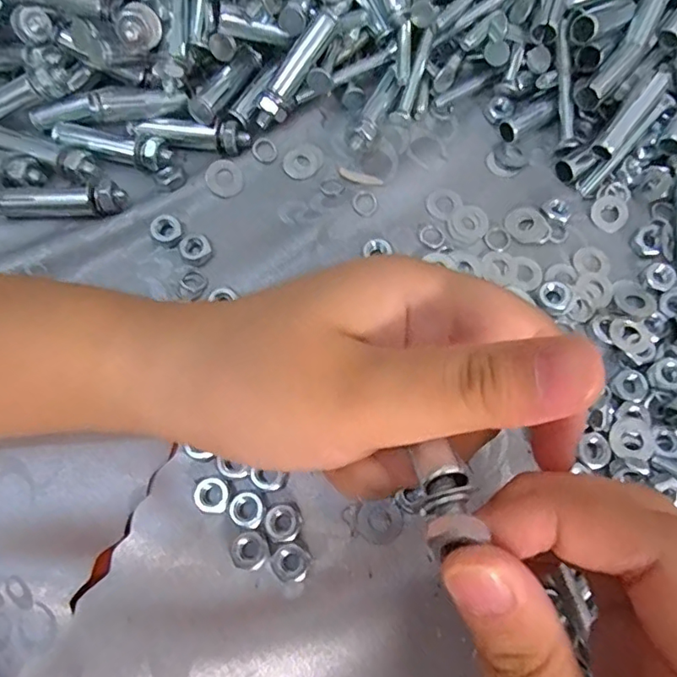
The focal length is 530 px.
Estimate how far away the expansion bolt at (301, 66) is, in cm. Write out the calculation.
Edge pixels: (330, 9), (261, 127)
Real size ≈ 6.1 cm
Size in pixels = √((330 − 261)² + (127 − 9)²) = 137 px
Depth = focal length × real size / size in pixels = 530 × 6.1 / 137 = 23.6 cm
